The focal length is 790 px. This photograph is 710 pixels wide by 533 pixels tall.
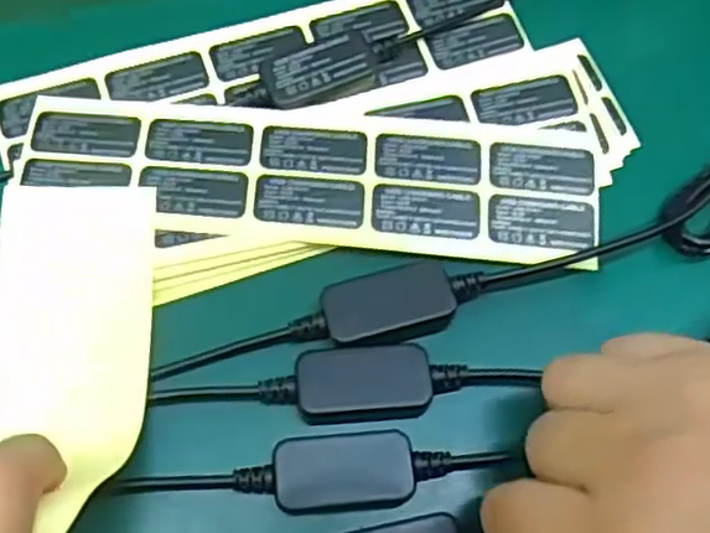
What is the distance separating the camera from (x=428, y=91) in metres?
0.296

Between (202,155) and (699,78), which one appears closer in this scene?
(202,155)

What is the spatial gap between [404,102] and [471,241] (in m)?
0.058

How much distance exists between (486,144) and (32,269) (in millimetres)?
162

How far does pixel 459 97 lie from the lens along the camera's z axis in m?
0.294

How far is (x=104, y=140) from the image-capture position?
279mm

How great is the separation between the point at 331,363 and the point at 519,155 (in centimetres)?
10.3

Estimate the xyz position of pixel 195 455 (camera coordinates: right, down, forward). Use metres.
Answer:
(-0.052, 0.062, 0.256)

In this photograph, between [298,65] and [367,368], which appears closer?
[367,368]

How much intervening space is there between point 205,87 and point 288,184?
0.055 meters

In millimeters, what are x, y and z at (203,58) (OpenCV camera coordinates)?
(-58, -80, 302)

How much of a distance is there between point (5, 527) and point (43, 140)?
0.149 metres

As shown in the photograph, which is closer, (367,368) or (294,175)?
(367,368)

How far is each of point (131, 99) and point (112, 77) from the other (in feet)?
0.042

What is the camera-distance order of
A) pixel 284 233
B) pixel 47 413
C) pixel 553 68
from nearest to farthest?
1. pixel 47 413
2. pixel 284 233
3. pixel 553 68

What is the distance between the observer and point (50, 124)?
0.279 metres

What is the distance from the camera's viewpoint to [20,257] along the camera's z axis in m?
0.254

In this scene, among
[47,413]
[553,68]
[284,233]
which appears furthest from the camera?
[553,68]

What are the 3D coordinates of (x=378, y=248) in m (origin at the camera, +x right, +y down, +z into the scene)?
(0.008, -0.006, 0.272)

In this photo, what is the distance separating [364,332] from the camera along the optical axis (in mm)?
256

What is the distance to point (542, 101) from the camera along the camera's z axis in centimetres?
29.5

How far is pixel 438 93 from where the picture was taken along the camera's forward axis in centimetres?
29.6

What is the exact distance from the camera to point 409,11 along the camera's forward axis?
316mm
